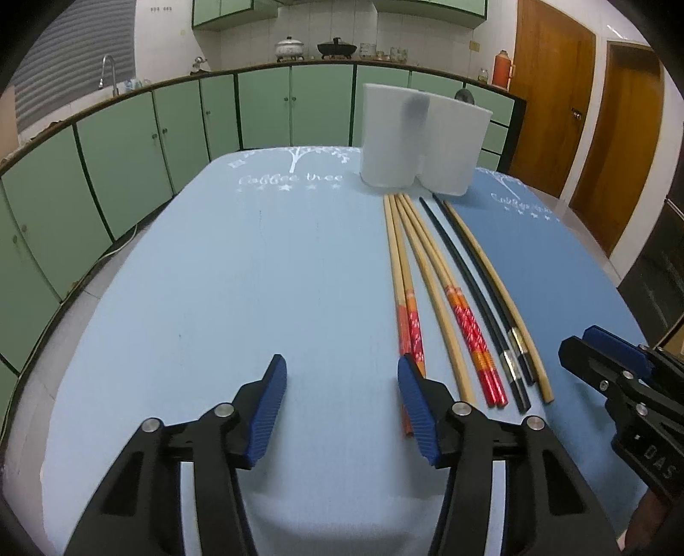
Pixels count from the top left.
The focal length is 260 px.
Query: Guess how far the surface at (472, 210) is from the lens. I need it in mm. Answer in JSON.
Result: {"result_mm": 275}
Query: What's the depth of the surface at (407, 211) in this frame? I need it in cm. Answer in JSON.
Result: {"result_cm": 25.1}
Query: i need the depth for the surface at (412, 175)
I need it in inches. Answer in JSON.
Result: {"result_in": 11.4}
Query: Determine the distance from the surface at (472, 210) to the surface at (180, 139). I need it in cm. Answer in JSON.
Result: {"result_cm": 167.6}
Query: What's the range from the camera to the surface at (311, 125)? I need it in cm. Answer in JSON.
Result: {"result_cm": 166.4}
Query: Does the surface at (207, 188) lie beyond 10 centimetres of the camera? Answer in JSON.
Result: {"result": true}
